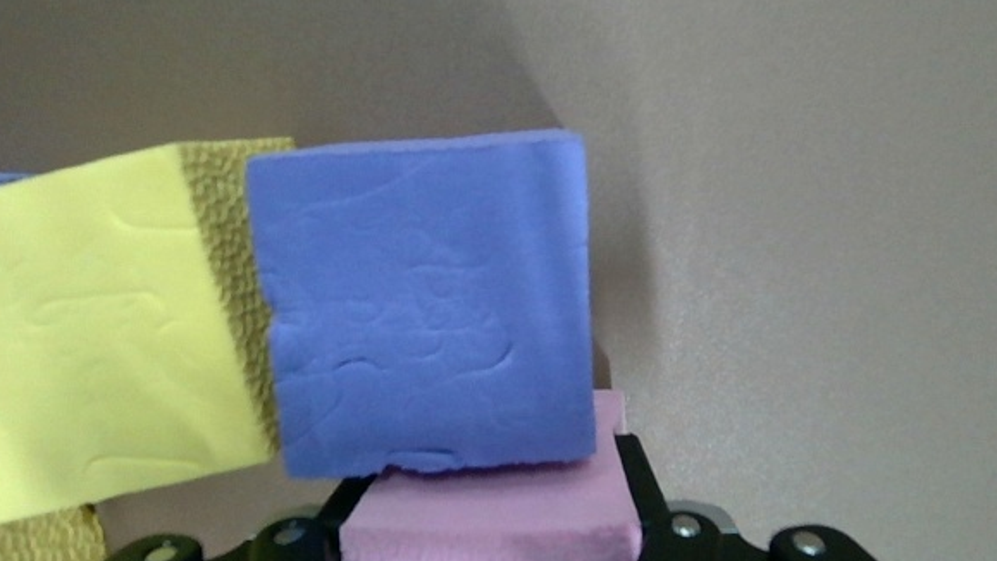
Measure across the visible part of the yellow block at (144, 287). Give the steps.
Actual size ≈ 6.2 cm
Endpoints: (144, 150), (144, 489)
Apparent size = 489 - 150 = 339 px
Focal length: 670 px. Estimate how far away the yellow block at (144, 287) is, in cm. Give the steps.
Distance from the camera = focal length * actual size / apparent size = 670 * 6.2 / 339 = 12.3 cm
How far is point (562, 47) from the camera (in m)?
0.172
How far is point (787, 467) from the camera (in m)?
0.187
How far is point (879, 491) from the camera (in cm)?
18.9
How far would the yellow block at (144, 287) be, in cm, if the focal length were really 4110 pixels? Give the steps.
Distance from the camera = focal length * actual size / apparent size = 4110 * 6.2 / 339 = 75.2 cm
